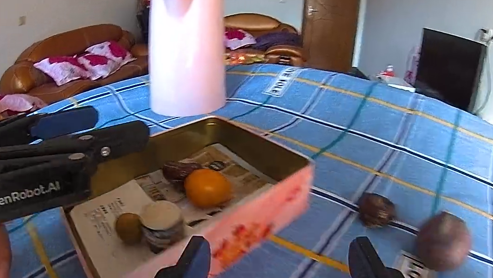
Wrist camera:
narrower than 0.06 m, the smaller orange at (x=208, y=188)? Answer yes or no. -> Yes.
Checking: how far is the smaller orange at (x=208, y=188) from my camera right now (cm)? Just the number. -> 24.0
